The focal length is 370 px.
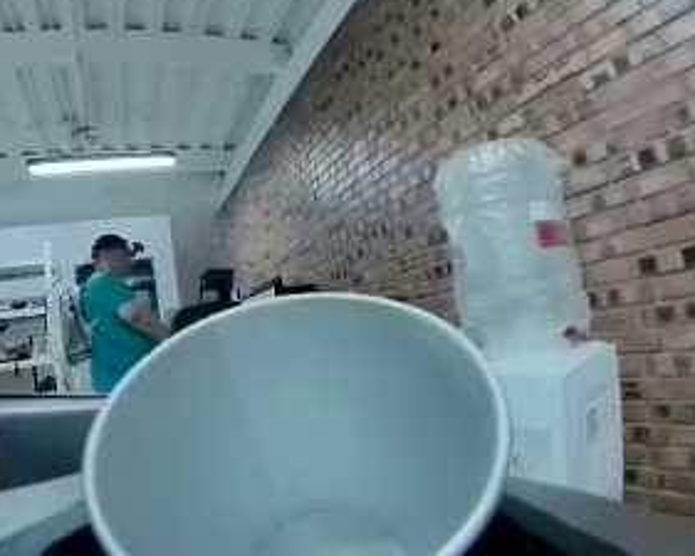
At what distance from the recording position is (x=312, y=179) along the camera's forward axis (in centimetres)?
205.1

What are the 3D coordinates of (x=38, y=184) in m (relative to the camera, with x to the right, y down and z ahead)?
(-2.901, -0.925, 2.830)

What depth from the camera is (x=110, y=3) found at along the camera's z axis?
5.057 ft

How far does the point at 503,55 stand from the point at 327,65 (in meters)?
1.070

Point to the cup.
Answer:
(298,453)

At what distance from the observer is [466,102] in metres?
1.143

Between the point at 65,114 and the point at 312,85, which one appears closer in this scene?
the point at 312,85

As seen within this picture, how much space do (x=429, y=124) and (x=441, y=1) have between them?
449mm

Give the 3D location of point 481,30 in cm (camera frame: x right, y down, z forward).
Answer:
(43.1, -77.6, 104.4)

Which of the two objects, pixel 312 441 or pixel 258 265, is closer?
pixel 312 441

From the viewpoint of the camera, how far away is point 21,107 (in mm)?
2004

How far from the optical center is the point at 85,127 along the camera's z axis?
2.086 meters

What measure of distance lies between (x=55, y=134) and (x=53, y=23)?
124.3 centimetres

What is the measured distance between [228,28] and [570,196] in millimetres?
2167

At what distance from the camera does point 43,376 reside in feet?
8.529

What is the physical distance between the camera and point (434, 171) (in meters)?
1.302

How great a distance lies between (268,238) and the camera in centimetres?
273.0

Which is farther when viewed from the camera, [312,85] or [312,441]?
[312,85]
